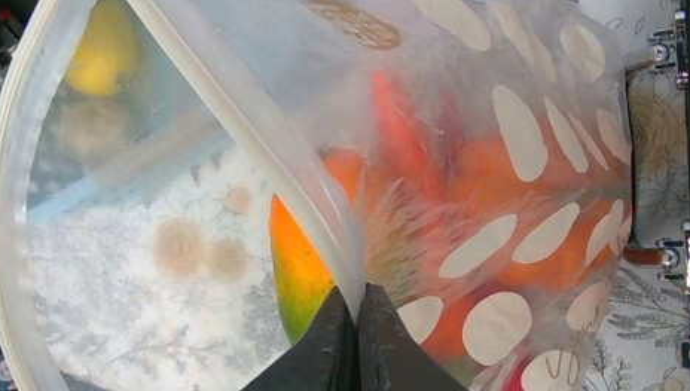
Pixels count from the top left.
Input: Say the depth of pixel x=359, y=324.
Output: 4.8 inches
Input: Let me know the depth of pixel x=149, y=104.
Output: 7.2 inches
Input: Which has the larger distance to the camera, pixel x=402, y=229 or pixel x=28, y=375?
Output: pixel x=28, y=375
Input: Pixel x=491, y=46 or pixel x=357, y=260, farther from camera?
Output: pixel x=491, y=46
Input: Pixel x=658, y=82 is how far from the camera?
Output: 12.6 inches
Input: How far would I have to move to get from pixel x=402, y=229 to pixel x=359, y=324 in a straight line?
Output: 1.5 inches
